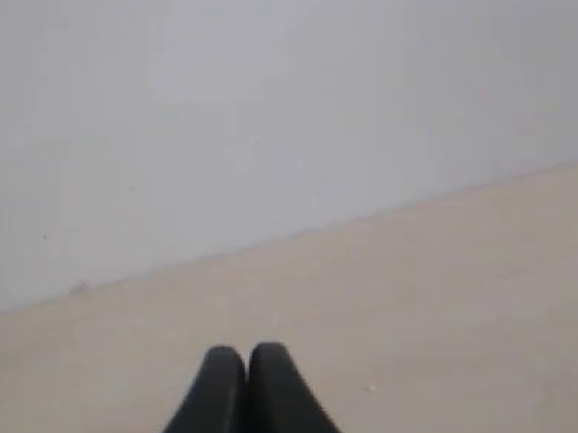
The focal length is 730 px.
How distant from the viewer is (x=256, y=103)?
2.130ft

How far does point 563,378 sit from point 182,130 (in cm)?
37.3

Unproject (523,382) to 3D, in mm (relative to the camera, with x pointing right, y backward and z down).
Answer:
(139, -453, 99)

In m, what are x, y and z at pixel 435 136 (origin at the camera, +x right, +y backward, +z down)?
(0.131, -0.670, -0.072)

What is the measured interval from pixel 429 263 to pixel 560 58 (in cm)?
21.3

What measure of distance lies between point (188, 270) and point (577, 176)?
36.7 cm

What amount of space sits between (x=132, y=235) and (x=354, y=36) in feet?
0.910

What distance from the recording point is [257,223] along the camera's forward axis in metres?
0.699

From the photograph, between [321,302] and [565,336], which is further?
[321,302]

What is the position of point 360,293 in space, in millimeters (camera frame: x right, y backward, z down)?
(57, -591, 61)

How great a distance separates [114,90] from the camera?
2.093 ft

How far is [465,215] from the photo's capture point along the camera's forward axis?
0.666 m

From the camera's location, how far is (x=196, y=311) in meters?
0.637

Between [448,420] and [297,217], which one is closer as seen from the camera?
[448,420]

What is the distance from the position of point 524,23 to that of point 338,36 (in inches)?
6.14

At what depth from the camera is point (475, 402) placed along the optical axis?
0.448 meters

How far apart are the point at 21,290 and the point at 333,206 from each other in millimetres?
318

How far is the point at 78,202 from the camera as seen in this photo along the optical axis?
2.239 ft

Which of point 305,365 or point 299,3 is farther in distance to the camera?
point 299,3

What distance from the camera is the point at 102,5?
0.605 m

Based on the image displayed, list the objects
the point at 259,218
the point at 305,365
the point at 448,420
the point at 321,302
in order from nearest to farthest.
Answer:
1. the point at 448,420
2. the point at 305,365
3. the point at 321,302
4. the point at 259,218

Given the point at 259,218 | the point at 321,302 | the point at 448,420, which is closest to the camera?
the point at 448,420

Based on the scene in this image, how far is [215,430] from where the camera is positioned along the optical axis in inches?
3.47
